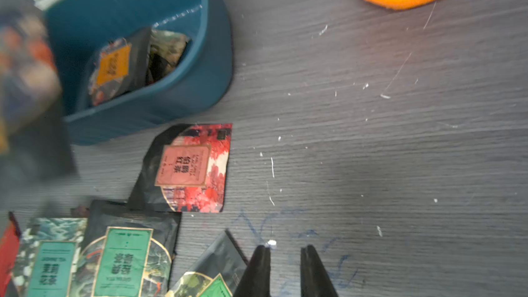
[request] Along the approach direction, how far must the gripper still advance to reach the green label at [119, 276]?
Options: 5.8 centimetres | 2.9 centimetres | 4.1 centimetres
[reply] 4.1 centimetres
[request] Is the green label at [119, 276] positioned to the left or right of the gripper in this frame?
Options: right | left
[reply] left
